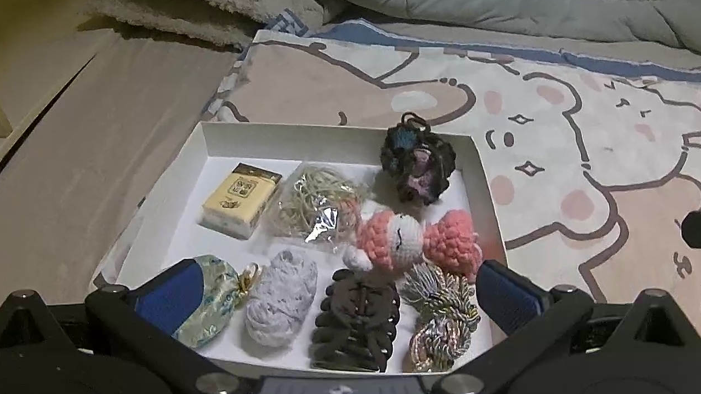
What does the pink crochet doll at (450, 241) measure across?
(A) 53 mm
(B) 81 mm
(A) 53 mm

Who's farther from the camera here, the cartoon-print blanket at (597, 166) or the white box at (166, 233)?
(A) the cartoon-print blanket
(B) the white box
(A) the cartoon-print blanket

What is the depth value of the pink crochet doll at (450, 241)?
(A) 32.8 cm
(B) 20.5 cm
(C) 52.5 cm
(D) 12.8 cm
(A) 32.8 cm

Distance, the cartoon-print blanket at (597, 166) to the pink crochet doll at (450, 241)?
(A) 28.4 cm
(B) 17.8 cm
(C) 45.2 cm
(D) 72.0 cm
(A) 28.4 cm

